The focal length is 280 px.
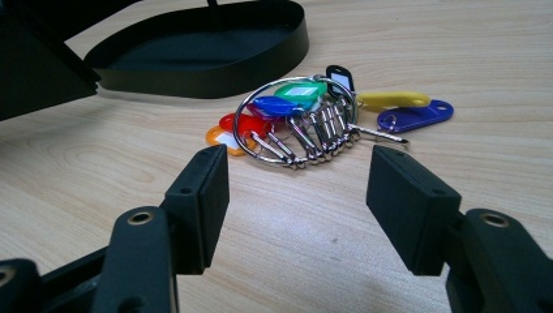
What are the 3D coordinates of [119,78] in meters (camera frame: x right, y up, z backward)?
(-0.169, 0.084, -0.305)

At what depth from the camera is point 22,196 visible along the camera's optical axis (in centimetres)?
22.5

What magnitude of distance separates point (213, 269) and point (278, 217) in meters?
0.042

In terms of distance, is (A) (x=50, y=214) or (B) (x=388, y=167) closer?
(B) (x=388, y=167)

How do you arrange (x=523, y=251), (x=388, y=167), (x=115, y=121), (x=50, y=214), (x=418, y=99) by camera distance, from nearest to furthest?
(x=523, y=251) → (x=388, y=167) → (x=418, y=99) → (x=50, y=214) → (x=115, y=121)

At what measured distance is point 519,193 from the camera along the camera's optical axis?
132 millimetres

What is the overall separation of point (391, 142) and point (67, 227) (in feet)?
0.713

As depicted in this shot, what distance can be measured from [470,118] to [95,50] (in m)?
0.425

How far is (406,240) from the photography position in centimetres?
8.0

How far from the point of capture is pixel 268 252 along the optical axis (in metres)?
0.142

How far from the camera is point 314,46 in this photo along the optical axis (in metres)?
0.290

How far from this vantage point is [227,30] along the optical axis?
0.378 m

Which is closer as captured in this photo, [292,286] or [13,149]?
[292,286]

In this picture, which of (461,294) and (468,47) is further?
(468,47)

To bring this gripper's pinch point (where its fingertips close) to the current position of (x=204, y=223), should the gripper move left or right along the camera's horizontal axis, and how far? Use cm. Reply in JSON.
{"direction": "left", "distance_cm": 2.7}

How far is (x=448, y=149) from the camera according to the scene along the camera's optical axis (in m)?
0.160

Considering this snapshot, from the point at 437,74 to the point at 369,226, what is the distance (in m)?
0.140

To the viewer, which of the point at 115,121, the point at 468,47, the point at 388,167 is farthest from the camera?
the point at 115,121

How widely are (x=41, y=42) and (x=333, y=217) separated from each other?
0.279 meters

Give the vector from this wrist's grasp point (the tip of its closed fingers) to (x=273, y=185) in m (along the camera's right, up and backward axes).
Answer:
(-0.010, -0.011, -0.059)

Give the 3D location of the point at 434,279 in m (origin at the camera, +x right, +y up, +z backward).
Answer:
(0.065, -0.051, -0.115)

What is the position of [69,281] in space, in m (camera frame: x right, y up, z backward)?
(-0.046, -0.028, -0.063)

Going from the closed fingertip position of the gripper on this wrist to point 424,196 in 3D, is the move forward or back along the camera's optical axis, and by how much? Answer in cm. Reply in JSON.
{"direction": "back", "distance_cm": 4.1}

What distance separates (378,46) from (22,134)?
14.89 inches

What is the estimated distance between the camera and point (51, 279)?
0.199 ft

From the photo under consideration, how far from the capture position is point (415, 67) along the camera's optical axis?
224 mm

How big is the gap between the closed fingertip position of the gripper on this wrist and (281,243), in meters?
0.049
